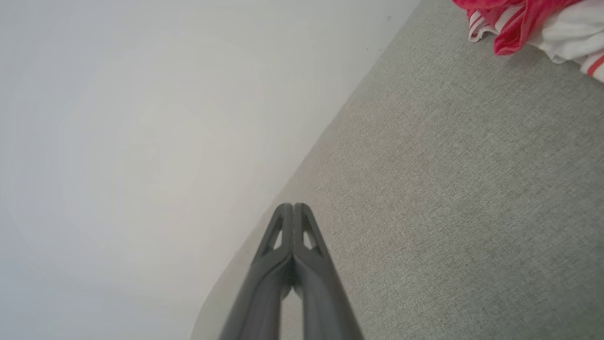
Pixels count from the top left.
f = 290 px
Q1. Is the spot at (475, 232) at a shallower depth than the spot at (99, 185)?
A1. yep

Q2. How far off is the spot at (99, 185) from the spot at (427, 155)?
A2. Just about 29.6 inches.

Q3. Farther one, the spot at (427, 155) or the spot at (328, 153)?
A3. The spot at (328, 153).

